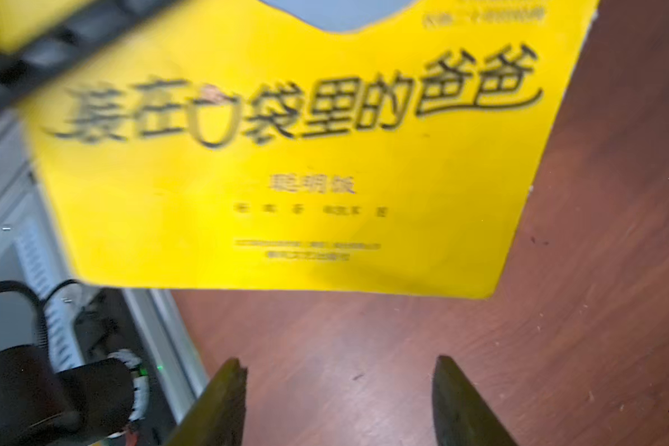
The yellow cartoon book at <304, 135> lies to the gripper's left.
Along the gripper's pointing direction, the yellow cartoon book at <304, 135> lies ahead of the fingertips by 34mm.
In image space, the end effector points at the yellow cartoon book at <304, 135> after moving up.
